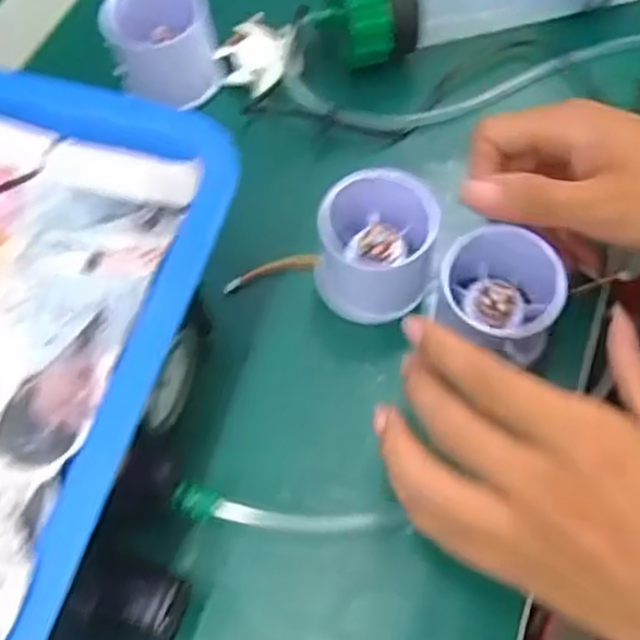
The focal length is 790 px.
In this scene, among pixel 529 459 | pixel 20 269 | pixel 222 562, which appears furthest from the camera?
pixel 222 562

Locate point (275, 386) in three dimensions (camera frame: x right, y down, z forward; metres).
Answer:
(-0.021, 0.031, 0.380)

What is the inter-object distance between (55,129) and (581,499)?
9.84 inches

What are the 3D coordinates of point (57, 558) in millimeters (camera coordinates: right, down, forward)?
(-78, 70, 250)

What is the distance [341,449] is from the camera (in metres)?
0.366

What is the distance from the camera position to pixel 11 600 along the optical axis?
9.62 inches

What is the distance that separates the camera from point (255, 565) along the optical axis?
340mm

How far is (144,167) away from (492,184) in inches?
5.62

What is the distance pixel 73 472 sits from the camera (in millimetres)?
270

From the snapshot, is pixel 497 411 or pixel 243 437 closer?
pixel 497 411

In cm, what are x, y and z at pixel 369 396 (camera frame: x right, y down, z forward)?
(2.4, 3.6, 38.0)

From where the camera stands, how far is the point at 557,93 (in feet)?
1.447

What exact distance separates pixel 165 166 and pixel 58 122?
0.168ft

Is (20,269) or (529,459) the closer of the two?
(529,459)

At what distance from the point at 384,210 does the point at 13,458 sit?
0.201m

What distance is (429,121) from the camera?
1.407ft

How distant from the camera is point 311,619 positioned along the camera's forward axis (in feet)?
1.085

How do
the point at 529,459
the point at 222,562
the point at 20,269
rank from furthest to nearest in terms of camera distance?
the point at 222,562 > the point at 20,269 > the point at 529,459

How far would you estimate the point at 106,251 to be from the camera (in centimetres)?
30.6

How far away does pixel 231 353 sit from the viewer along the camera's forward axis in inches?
14.99

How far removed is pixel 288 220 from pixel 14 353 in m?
0.197

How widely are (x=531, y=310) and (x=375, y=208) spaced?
0.296 feet

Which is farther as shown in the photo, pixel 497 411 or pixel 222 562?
pixel 222 562
